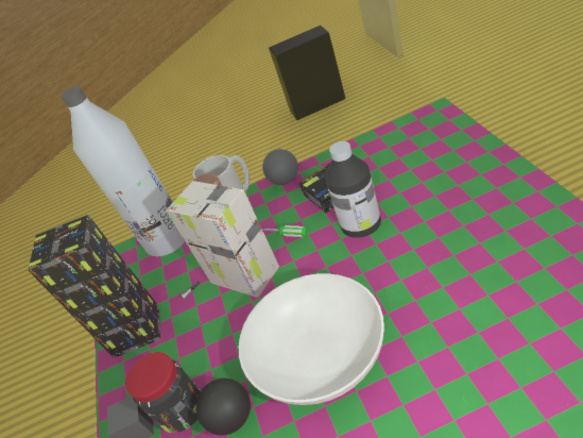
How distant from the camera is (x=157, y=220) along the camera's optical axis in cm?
87.8

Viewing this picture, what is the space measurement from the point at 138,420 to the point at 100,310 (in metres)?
0.16

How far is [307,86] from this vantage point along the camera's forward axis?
259.4 centimetres

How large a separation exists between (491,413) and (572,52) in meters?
2.38

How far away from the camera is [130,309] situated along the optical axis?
0.73 m

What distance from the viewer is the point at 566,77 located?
2.29 m

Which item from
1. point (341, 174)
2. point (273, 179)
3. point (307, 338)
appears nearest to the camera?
point (307, 338)

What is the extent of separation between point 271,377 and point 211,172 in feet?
1.33

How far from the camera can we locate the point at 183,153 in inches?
109.91

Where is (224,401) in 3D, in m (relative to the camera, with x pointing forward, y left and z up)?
(0.598, 0.078, -0.213)

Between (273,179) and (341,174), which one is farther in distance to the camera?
(273,179)

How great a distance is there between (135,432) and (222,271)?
9.84 inches

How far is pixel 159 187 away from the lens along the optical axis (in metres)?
0.87

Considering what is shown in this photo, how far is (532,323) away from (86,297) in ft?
1.89

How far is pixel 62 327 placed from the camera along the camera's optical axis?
2.07 metres

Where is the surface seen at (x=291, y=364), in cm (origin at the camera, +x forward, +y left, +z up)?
(67.6, 0.0, -19.2)

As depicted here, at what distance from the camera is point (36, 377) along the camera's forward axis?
191.6cm

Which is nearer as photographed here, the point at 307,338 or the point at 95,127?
the point at 307,338

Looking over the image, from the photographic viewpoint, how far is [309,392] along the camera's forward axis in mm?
631

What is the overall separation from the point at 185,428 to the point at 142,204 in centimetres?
37.0

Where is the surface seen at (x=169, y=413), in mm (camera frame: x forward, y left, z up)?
(621, 148, -235)

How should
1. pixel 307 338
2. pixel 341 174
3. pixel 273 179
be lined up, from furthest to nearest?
pixel 273 179 > pixel 341 174 > pixel 307 338
